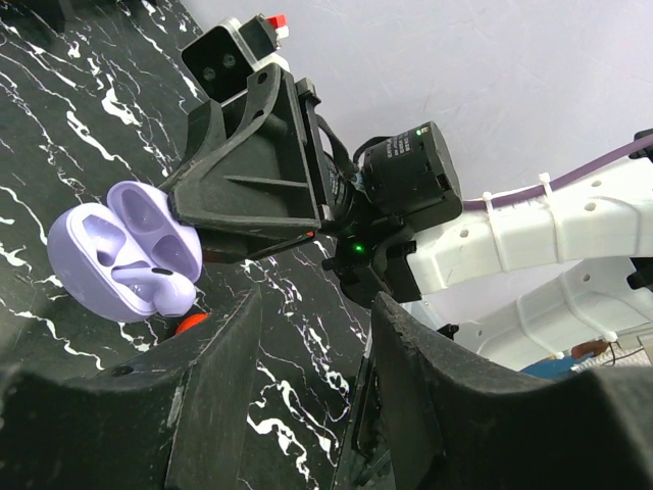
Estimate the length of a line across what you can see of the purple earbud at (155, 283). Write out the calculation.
Actual size: about 1.4 cm
Edge pixels: (144, 299), (166, 269)
Apparent size = sqrt((166 - 144)^2 + (299 - 269)^2) = 37 px
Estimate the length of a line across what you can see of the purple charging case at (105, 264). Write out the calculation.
Actual size: about 5.0 cm
Edge pixels: (69, 293), (170, 215)
Apparent size = sqrt((170 - 69)^2 + (293 - 215)^2) = 128 px
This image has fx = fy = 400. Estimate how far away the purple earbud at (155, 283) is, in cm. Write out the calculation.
Depth = focal length * actual size / apparent size = 400 * 1.4 / 37 = 15.1 cm
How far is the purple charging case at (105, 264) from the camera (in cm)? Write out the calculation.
Depth = focal length * actual size / apparent size = 400 * 5.0 / 128 = 15.6 cm
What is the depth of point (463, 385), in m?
0.061
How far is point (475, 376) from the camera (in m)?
0.071
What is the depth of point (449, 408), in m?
0.059
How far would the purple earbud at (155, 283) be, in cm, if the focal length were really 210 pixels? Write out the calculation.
Depth = focal length * actual size / apparent size = 210 * 1.4 / 37 = 7.9 cm
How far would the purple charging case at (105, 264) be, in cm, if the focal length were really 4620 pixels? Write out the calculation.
Depth = focal length * actual size / apparent size = 4620 * 5.0 / 128 = 180.5 cm
